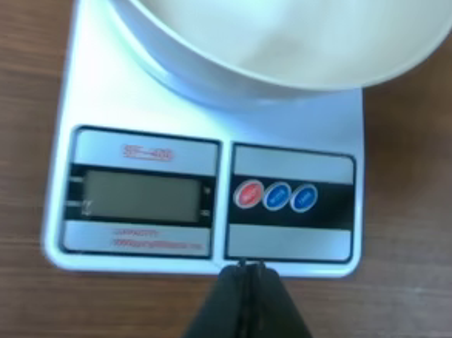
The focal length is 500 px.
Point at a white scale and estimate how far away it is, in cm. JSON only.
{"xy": [198, 185], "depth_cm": 23.6}
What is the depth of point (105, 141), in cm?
22.5
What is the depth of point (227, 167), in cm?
24.1
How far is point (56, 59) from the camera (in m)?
0.250
